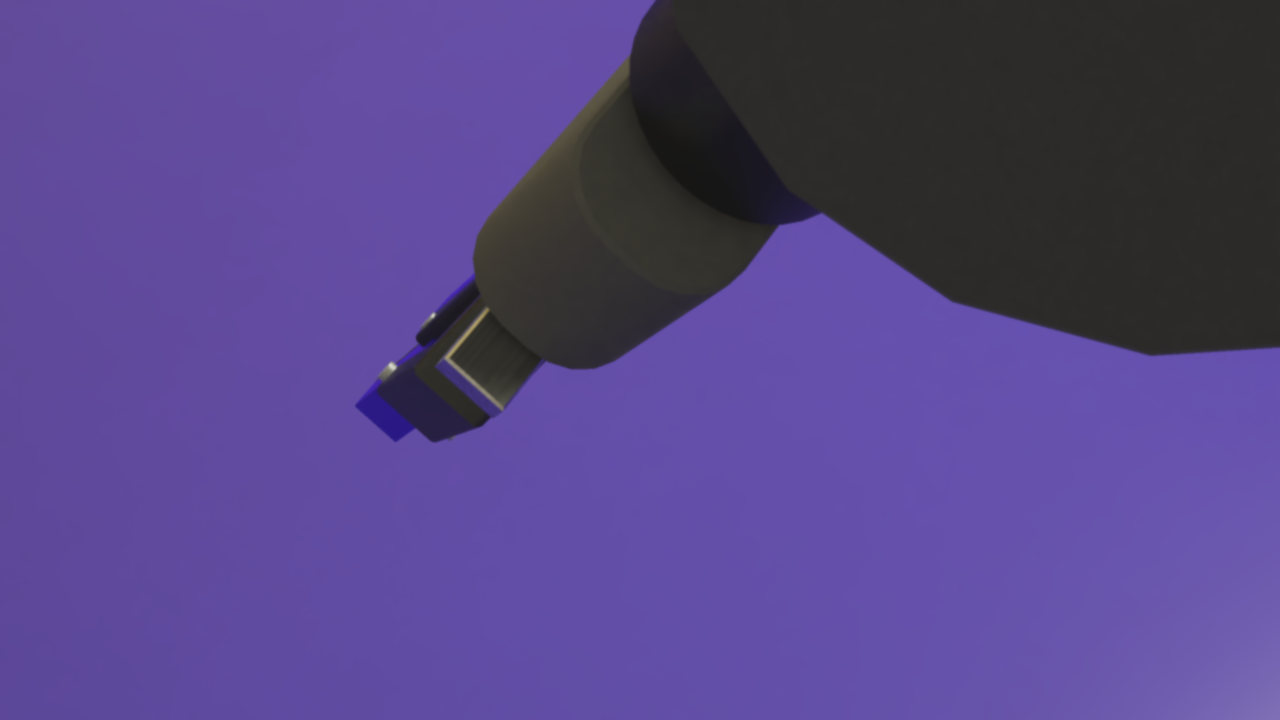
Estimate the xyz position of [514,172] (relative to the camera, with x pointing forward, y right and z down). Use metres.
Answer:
(0.902, -0.057, -0.086)

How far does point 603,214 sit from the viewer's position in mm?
315

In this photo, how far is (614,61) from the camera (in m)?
0.965

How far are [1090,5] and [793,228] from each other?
0.683m

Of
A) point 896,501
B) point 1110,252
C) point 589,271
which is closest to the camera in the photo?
point 1110,252

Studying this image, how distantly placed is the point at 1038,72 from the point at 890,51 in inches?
0.62

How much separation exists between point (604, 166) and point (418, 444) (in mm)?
474

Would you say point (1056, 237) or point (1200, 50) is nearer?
point (1200, 50)

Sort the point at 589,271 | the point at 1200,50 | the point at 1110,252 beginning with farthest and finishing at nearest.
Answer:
the point at 589,271 > the point at 1110,252 > the point at 1200,50

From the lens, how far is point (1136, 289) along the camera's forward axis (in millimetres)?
219

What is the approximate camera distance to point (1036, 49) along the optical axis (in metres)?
0.203

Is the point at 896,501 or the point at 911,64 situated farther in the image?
the point at 896,501

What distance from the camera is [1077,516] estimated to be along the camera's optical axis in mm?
763

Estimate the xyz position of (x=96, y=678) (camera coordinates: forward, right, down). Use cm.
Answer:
(69.6, -19.1, 11.2)

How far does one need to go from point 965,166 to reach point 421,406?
193 mm

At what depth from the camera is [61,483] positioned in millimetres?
761

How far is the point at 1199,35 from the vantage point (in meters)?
0.196

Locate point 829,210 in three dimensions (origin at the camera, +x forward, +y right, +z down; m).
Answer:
(0.227, 0.022, -0.017)

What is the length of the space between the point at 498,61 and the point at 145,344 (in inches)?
9.56

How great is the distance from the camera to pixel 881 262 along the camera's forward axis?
2.838ft

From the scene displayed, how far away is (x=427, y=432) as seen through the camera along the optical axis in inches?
16.05

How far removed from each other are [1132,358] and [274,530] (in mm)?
359
